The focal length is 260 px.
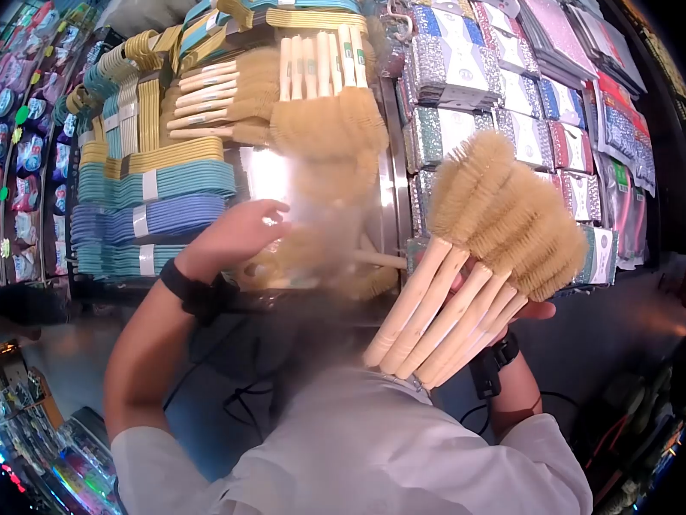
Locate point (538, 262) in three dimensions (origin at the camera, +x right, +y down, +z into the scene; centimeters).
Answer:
(19.2, 0.4, 20.5)

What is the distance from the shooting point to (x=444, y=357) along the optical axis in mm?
238

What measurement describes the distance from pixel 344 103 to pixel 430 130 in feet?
0.473

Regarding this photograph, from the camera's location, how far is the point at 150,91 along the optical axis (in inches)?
14.35

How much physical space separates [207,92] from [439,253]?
0.514 m

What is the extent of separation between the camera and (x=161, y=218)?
396 millimetres

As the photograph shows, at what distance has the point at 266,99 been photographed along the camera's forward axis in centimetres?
40.0

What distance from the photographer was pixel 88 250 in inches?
13.10

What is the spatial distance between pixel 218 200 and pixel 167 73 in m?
0.390

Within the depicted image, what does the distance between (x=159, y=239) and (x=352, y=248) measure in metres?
0.357

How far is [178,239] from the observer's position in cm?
42.2

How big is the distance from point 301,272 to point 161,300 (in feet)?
0.911

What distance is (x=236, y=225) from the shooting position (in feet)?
0.887

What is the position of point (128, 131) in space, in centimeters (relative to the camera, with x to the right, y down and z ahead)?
(-46.7, -28.4, 38.8)

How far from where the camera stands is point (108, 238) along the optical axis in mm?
355

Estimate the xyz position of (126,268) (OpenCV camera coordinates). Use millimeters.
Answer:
(-412, 21, 377)

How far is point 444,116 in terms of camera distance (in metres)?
0.326

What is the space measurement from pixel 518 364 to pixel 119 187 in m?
0.715
